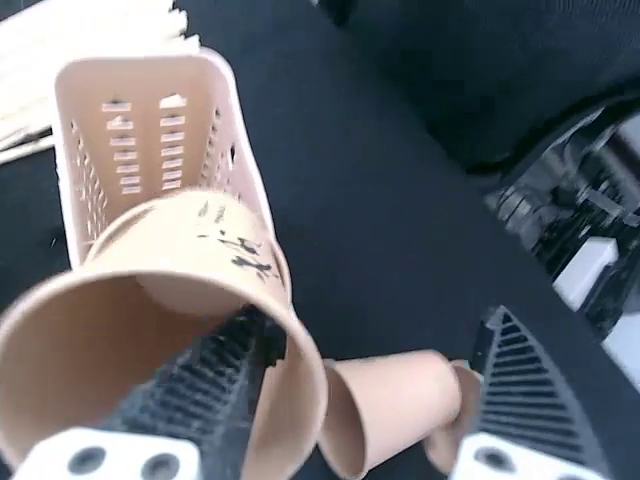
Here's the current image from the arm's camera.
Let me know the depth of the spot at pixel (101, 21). 0.362 m
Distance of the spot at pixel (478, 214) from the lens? 0.414 m
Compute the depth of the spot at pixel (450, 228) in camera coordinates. 0.400 m
